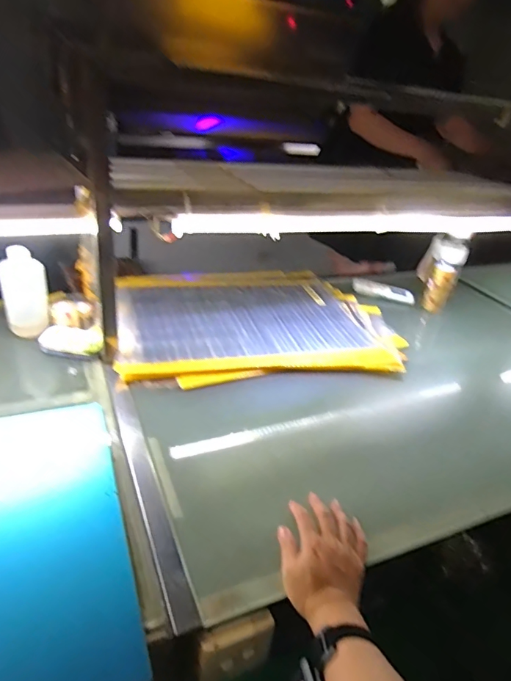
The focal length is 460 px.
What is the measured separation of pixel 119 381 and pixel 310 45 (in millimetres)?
2236

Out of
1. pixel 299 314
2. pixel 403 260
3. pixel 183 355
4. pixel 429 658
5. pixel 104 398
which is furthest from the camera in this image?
pixel 403 260

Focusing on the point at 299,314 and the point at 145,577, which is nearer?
the point at 145,577

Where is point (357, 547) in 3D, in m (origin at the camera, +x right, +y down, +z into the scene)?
(0.126, 0.255, 0.571)

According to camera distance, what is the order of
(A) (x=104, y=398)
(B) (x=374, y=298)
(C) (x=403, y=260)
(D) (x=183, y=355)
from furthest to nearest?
(C) (x=403, y=260), (B) (x=374, y=298), (D) (x=183, y=355), (A) (x=104, y=398)

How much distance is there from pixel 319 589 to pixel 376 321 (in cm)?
70.8

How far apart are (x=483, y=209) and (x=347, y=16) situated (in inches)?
72.81

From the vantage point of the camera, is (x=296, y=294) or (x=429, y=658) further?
(x=296, y=294)

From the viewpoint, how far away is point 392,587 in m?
0.636

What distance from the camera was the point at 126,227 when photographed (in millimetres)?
1863

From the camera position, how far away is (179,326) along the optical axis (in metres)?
0.978

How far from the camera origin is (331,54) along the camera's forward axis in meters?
2.301

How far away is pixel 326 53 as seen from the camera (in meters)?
2.287

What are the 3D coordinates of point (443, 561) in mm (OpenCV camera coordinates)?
(252, 296, 622)

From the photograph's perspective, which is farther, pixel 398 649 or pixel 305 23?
pixel 305 23

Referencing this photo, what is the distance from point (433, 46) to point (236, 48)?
1177 millimetres

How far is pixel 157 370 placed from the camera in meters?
0.829

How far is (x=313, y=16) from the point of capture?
2.232m

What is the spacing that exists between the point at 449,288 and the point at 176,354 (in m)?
0.734

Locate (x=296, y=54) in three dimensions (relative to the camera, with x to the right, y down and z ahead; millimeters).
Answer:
(204, -1436, 2282)

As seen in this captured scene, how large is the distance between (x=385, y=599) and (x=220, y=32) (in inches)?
93.83

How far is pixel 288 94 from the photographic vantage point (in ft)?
6.827

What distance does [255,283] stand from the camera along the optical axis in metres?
1.212
